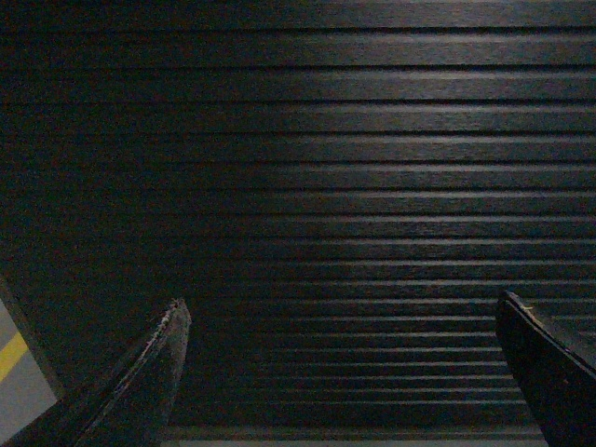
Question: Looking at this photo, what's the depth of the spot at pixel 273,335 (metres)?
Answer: 0.387 metres

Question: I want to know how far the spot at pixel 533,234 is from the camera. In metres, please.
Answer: 0.325 metres

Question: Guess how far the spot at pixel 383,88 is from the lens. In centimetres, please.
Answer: 26.7 centimetres

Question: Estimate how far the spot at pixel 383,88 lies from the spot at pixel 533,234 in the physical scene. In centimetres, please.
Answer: 18.6 centimetres

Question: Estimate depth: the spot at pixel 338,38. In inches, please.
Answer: 9.9 inches

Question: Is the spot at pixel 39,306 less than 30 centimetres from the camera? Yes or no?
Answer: no

